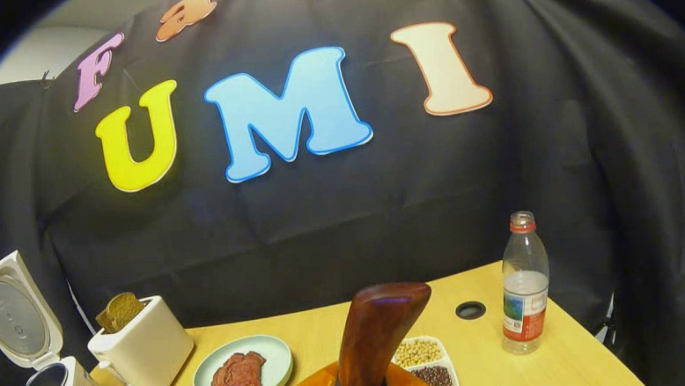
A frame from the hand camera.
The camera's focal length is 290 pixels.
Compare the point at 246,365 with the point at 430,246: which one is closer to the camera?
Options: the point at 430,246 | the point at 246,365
the point at 246,365
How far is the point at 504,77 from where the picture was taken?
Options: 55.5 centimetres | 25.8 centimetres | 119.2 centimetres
55.5 centimetres
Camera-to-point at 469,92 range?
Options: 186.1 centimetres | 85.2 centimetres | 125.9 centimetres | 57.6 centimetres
57.6 centimetres
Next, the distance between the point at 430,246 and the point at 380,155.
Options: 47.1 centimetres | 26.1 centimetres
26.1 centimetres
